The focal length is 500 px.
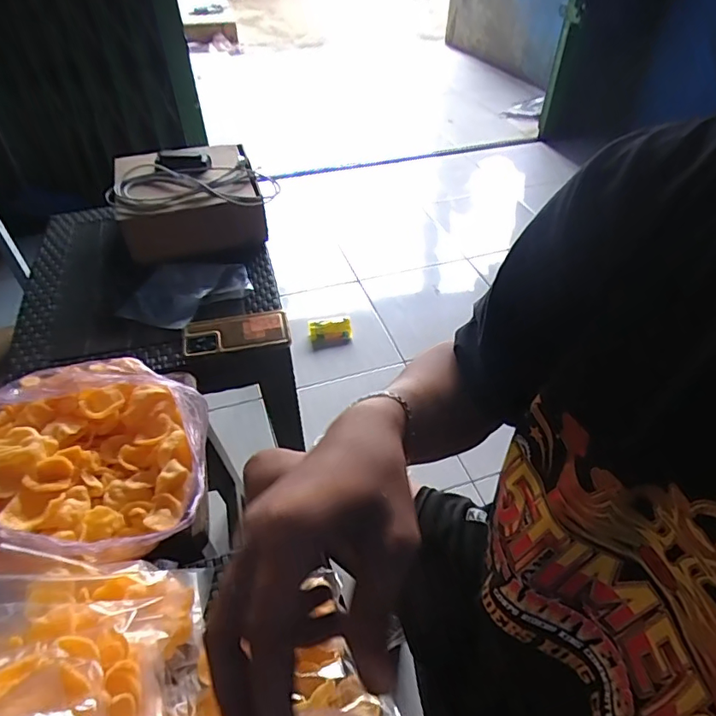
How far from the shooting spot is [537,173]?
2456 mm

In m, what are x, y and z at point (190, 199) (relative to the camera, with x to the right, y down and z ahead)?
(-0.302, -0.285, 0.908)

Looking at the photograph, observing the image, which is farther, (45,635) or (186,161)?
(186,161)

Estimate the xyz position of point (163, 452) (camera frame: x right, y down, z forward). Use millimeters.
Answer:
(-228, 111, 593)

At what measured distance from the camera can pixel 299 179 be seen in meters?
1.94

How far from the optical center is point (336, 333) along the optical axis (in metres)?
1.50

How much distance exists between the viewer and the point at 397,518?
0.768 feet

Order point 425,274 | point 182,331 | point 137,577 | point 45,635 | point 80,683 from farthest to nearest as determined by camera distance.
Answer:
1. point 425,274
2. point 182,331
3. point 137,577
4. point 45,635
5. point 80,683

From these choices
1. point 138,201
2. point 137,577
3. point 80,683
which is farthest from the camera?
point 138,201

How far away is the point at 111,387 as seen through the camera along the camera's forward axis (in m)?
0.64

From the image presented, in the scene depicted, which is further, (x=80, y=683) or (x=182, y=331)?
(x=182, y=331)

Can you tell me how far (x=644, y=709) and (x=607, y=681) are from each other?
3.9 centimetres

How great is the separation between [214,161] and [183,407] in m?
0.58

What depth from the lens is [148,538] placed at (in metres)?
0.52

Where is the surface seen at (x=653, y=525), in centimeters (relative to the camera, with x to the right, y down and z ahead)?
(14.6, 8.3, 24.9)

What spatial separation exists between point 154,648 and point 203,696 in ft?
0.28

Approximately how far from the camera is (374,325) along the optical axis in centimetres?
147.6

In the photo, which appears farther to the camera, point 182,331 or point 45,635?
point 182,331

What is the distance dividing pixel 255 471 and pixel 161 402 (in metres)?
0.15

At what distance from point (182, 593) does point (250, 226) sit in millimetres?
716

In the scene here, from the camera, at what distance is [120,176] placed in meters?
0.96

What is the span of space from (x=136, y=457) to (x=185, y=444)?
5.8 cm

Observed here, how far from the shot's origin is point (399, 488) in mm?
245
